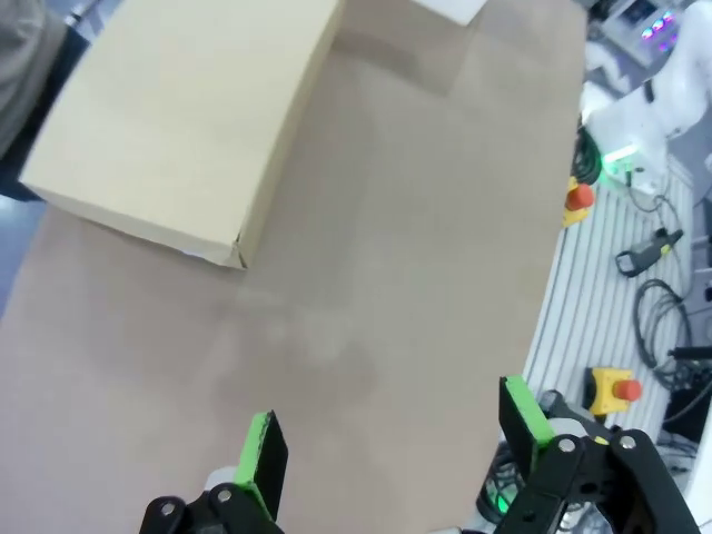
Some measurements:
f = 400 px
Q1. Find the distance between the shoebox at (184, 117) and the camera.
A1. 29.3 centimeters

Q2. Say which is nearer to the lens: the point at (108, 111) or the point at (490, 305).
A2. The point at (108, 111)

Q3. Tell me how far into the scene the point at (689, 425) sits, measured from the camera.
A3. 65.0 centimeters

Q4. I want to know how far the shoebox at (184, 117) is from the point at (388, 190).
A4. 24.1 centimeters

